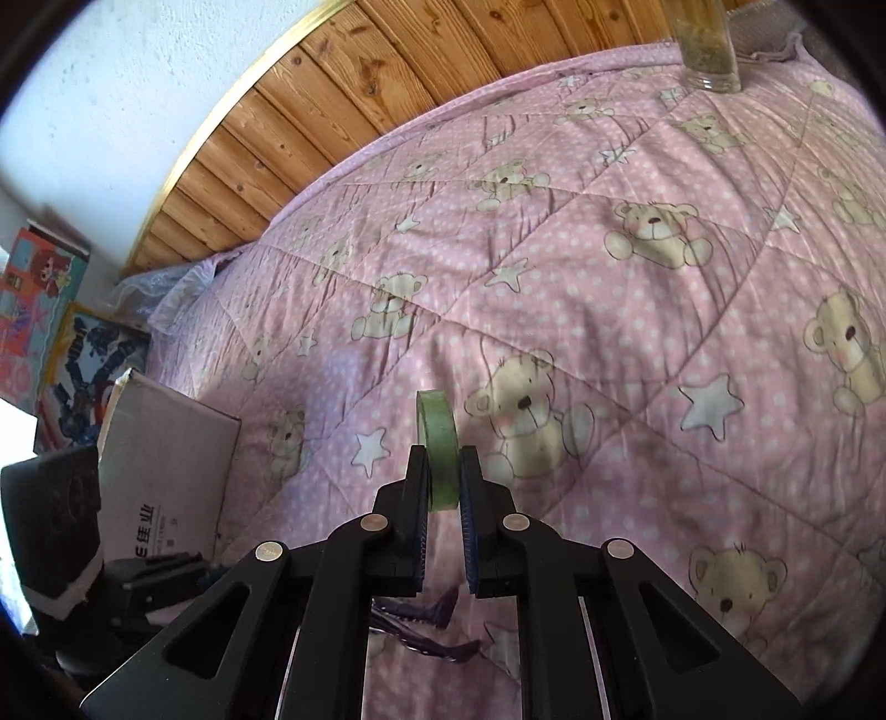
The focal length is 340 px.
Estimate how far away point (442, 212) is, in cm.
25.0
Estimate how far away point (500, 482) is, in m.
0.136
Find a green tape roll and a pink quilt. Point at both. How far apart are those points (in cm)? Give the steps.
Green tape roll: pixel (435, 421), depth ~ 12.0 cm
Pink quilt: pixel (635, 278), depth ~ 14.0 cm
Difference across the image ~ 11.3 cm
Depth difference = 14.0 - 12.0 = 2.0 cm
Distance = sqrt(difference across the image**2 + depth difference**2) = sqrt(11.3**2 + 2.0**2) = 11.5 cm
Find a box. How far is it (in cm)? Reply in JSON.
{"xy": [164, 446], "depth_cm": 20.7}
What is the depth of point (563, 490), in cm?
12.0
